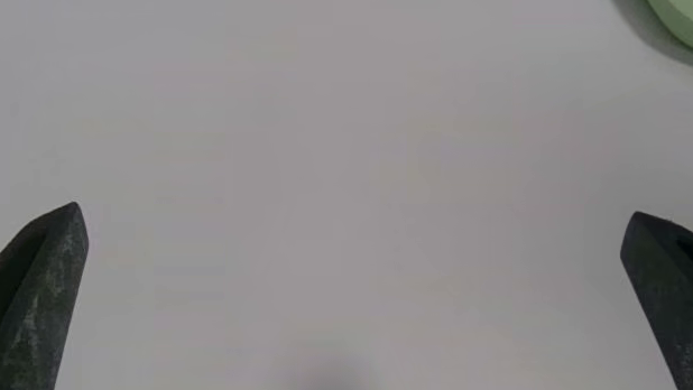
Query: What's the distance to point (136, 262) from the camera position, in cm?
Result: 21.1 centimetres
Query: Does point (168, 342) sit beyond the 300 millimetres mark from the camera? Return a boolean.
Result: false
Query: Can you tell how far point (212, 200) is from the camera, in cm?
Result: 22.9 centimetres
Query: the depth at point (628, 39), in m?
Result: 0.302 metres
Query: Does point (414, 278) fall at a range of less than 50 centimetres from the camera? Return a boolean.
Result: true
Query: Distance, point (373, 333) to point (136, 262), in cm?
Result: 7.3 centimetres
